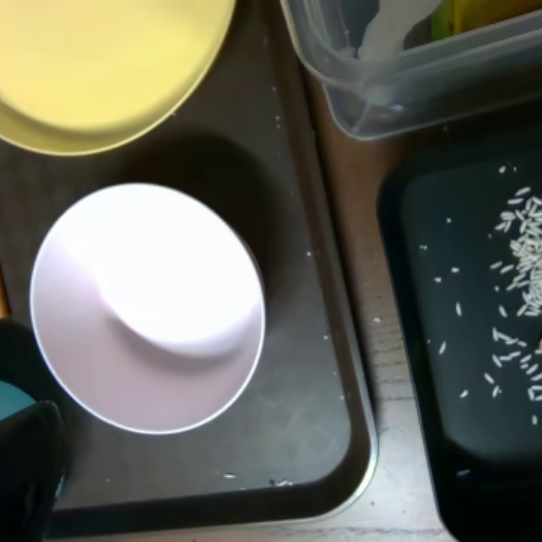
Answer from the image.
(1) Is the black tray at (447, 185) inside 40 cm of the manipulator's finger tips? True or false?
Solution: True
